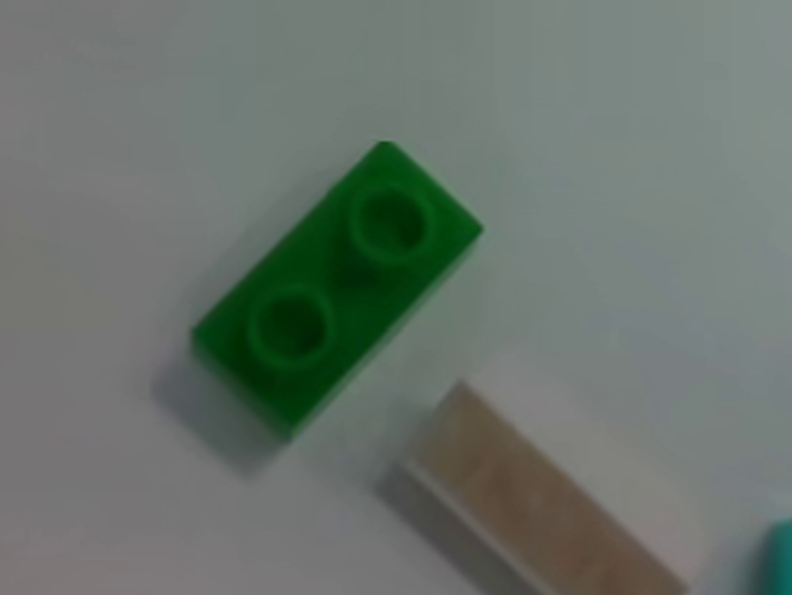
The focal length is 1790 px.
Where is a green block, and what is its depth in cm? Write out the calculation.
Position in the image: (387, 234)
Edge pixels: (236, 387), (436, 187)
Apparent size = √((436 − 236)² + (387 − 187)²) = 283 px
Real size ≈ 3.0 cm
Distance from the camera = focal length × real size / apparent size = 1790 × 3.0 / 283 = 19.0 cm
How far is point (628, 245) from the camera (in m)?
0.204
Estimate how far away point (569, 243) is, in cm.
20.3
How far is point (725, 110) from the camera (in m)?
0.210
